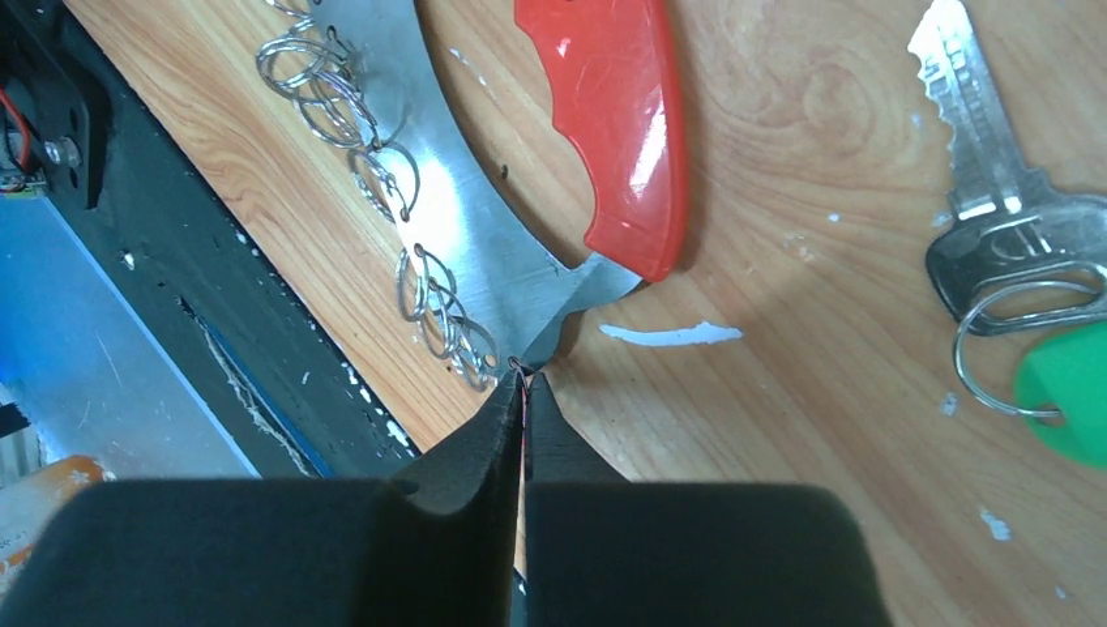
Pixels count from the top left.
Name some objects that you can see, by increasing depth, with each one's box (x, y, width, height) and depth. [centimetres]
green key tag: [1014, 323, 93, 146]; 8.5 cm
silver key: [909, 0, 198, 336]; 8.7 cm
metal key ring: [369, 128, 53, 95]; 15.3 cm
metal key ring: [292, 73, 71, 77]; 16.2 cm
metal key ring: [418, 277, 47, 82]; 16.7 cm
metal key ring: [452, 320, 41, 72]; 16.8 cm
metal key ring: [255, 37, 91, 62]; 16.8 cm
metal key ring: [396, 247, 32, 76]; 17.4 cm

